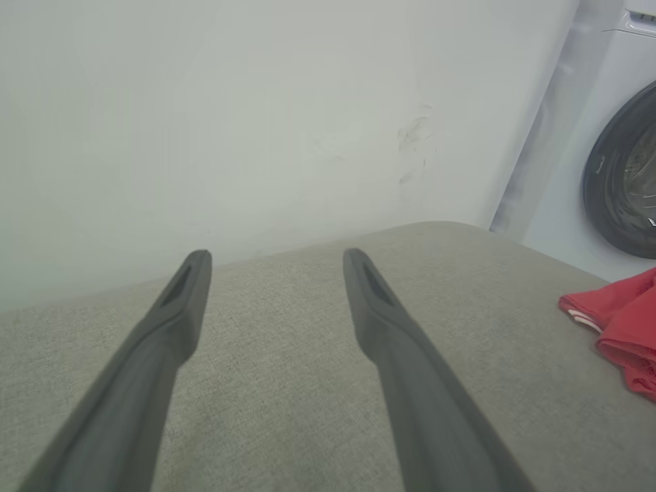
> I need the actual distance from the spot at pixel (475, 55) to the spot at pixel (128, 213), not the on-screen one. Answer in millimeters.
The distance is about 704 mm.
> I want to know how far the spot at pixel (319, 237) is from the camera. Answer in millimeters.
Roughly 638 mm.
> Given the spot at pixel (475, 55) and the spot at pixel (237, 294), return the one farther from the camera.
The spot at pixel (475, 55) is further.
> distance camera the spot at pixel (128, 213)
Answer in millimeters.
Close to 397 mm.
